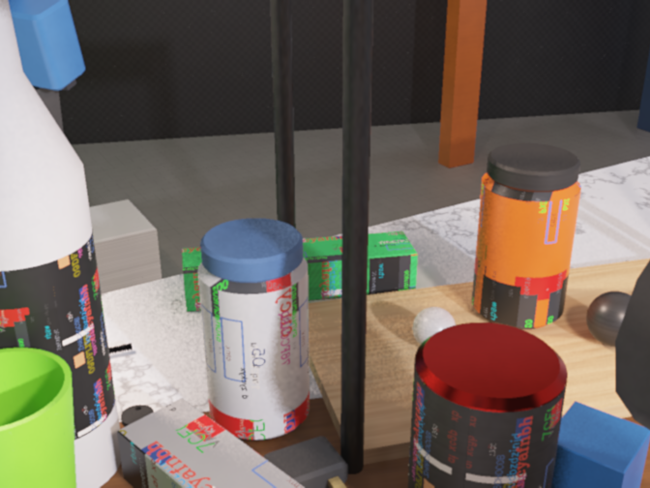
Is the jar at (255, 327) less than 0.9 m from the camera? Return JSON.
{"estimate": true}

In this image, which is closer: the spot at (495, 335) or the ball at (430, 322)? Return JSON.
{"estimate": "spot at (495, 335)"}

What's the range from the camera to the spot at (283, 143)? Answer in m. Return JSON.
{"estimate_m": 0.577}

